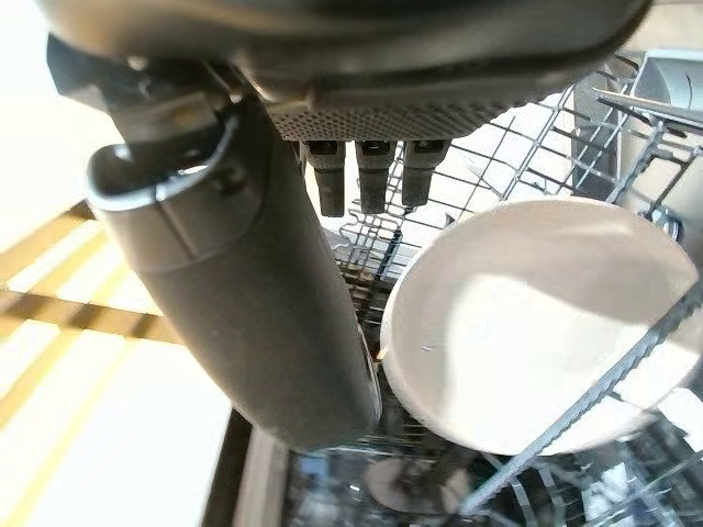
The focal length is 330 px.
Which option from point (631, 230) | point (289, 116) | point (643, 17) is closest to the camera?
point (643, 17)

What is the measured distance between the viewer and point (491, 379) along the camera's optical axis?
285 mm

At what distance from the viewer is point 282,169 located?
0.06 metres

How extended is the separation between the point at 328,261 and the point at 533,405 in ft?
0.91

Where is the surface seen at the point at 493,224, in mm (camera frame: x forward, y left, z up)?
(242, -104, 36)

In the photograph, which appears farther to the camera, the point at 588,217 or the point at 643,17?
the point at 588,217

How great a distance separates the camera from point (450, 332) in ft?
0.94

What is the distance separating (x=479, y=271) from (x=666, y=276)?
0.12 meters

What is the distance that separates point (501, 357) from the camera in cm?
28.3

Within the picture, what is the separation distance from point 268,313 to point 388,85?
0.04 meters

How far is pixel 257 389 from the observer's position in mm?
74

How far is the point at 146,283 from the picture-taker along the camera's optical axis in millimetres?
63

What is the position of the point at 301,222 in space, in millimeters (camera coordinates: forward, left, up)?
(65, 10, 10)

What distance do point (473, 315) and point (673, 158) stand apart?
190 mm

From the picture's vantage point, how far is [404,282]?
26.0 centimetres

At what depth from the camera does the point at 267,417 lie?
0.08 m

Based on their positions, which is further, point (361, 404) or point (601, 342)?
point (601, 342)
